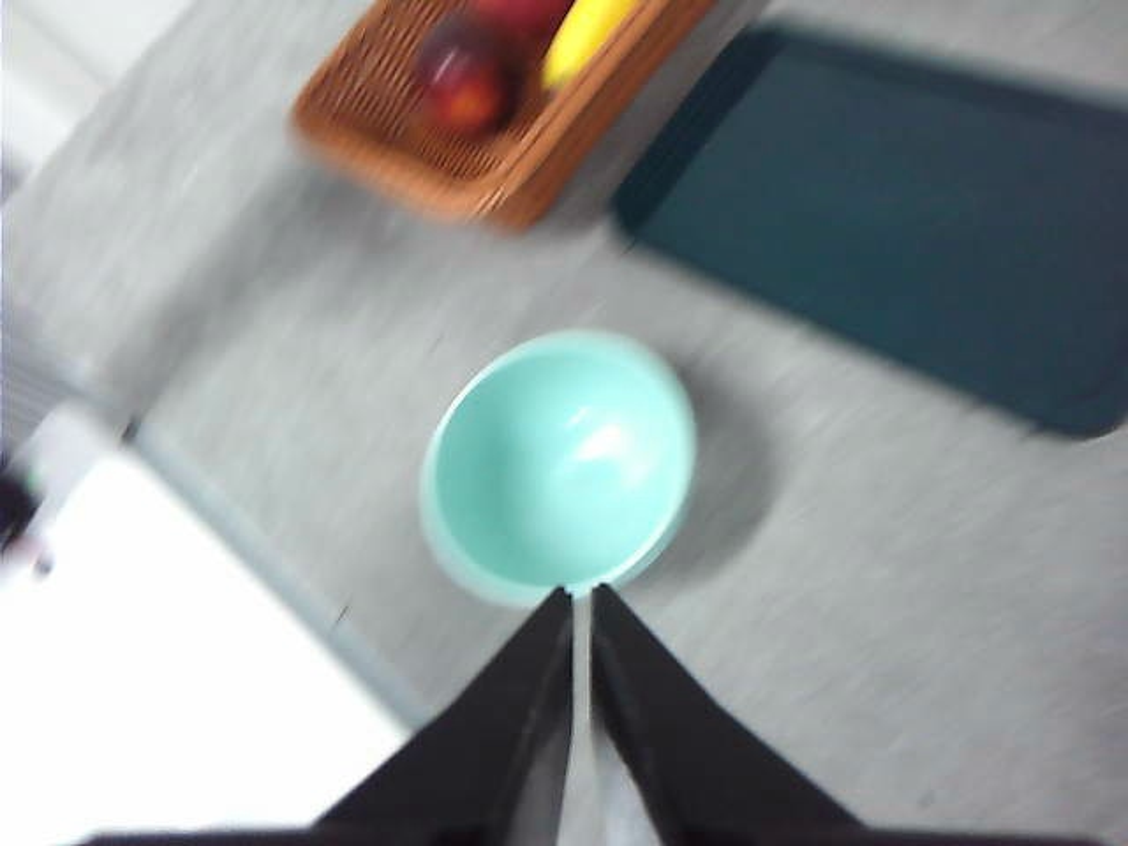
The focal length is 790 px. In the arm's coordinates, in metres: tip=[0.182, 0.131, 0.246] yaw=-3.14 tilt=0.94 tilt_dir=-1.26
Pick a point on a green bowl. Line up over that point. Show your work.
Green bowl: at (559, 464)
Where the gripper would land: (799, 767)
Gap right in the picture ≈ -0.093 m
Gap up in the picture ≈ 0.134 m
Picture right, in the arm's axes = (cos(yaw), sin(yaw)) = (cos(-3.14), sin(-3.14)) = (-1.000, -0.002)
Picture up, in the arm's axes = (-sin(yaw), cos(yaw)) = (0.002, -1.000)
Move = gap right × picture right + gap up × picture up = -0.093 × (-1.000, -0.002) + 0.134 × (0.002, -1.000) = (0.093, -0.134) m
Goal = tip + move = (0.182, 0.131) + (0.093, -0.134) = (0.275, -0.003) m
Length of the move = √(0.093² + (-0.134)²) = 0.163 m
Lined up to begin with (within 0.02 m)? 0.163 ≥ 0.02, so no
